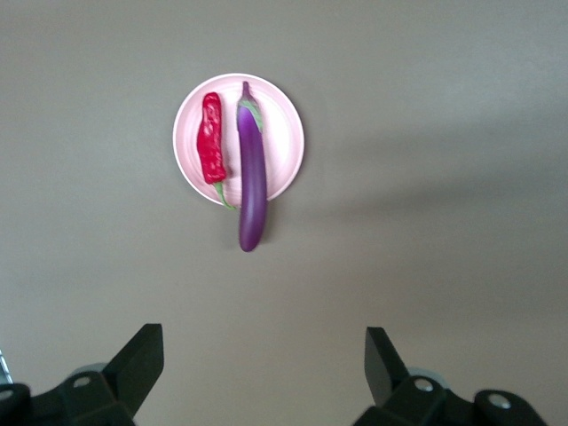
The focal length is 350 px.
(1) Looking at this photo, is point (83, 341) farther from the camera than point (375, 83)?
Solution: Yes
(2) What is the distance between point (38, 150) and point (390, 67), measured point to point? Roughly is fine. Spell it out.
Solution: Five hundred seventy-eight millimetres
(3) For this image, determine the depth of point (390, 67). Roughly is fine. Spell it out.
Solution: Five hundred nine millimetres
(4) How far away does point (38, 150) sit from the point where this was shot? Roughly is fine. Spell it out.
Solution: Five hundred sixty-two millimetres
